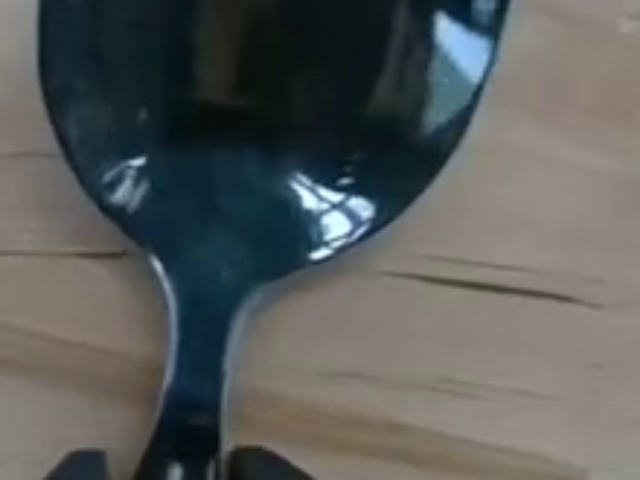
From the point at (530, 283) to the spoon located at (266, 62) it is 0.037 m.
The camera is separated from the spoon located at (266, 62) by 0.092 m.
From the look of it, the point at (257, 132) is 0.093 m from the camera.
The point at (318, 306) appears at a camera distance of 0.103 m.
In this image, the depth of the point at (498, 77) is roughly 0.100 m.
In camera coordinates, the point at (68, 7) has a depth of 0.089 m.
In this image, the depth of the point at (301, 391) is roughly 0.105 m.
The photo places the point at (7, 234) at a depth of 0.099 m.
